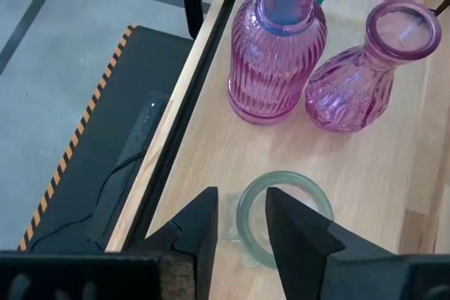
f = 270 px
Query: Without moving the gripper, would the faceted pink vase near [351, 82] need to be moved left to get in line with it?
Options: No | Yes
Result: Yes
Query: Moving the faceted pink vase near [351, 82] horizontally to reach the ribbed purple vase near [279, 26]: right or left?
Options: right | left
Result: left
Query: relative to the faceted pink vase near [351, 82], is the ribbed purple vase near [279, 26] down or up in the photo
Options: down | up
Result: up
